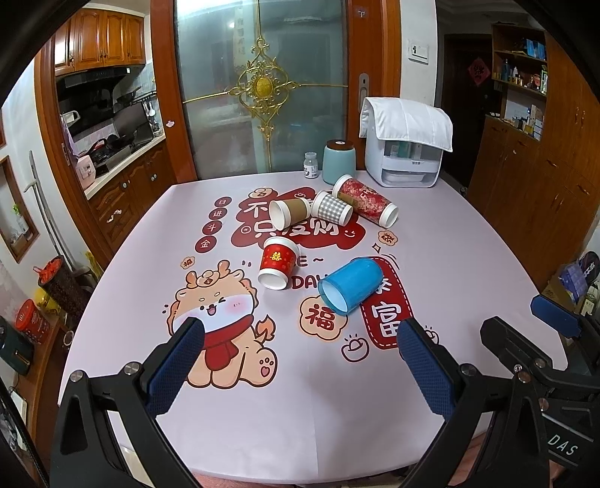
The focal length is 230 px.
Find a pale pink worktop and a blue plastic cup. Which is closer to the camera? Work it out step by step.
Pale pink worktop: at (469, 282), depth ≈ 41.7 cm
Blue plastic cup: at (351, 284), depth ≈ 35.9 cm
Depths: 35.9 < 41.7
Answer: blue plastic cup
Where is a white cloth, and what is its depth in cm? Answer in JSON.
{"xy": [409, 122], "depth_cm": 55.8}
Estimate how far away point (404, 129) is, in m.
0.56
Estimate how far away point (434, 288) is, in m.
0.41
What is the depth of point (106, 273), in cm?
46.9
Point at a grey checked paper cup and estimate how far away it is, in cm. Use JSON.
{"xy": [332, 207], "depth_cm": 54.2}
